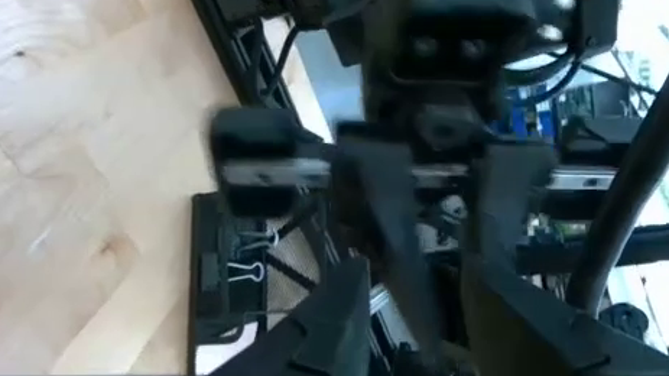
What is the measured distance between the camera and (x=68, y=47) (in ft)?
1.066

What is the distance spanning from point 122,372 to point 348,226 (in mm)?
230

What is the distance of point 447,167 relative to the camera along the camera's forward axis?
0.194 meters

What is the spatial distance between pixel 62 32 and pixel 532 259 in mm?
490

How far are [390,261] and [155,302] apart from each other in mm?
253

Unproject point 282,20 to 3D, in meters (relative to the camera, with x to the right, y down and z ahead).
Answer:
(-0.063, -0.206, 0.582)

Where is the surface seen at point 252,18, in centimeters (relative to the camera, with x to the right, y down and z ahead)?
(-7.9, -16.5, 46.1)

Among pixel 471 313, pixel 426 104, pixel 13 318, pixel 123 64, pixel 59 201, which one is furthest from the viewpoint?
pixel 123 64

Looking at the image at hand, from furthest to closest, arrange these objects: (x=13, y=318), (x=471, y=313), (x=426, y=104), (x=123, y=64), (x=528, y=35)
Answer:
(x=123, y=64)
(x=13, y=318)
(x=426, y=104)
(x=528, y=35)
(x=471, y=313)

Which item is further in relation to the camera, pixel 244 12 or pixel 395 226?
pixel 244 12

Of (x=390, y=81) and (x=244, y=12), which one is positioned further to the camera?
(x=244, y=12)

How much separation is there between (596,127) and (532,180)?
4.2 cm

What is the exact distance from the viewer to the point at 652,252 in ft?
1.560

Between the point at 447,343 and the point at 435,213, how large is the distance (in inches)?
2.57

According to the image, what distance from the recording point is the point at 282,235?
0.472 m

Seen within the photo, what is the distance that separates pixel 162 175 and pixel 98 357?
0.141 m

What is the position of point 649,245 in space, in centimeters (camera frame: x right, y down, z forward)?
(33.8, 6.2, 47.5)

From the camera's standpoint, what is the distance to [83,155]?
0.323 m

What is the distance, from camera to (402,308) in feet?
0.542

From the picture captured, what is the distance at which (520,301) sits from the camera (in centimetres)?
7.7

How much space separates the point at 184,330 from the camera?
38.2 cm

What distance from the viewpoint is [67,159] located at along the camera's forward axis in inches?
12.28

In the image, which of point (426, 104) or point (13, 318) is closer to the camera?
point (426, 104)
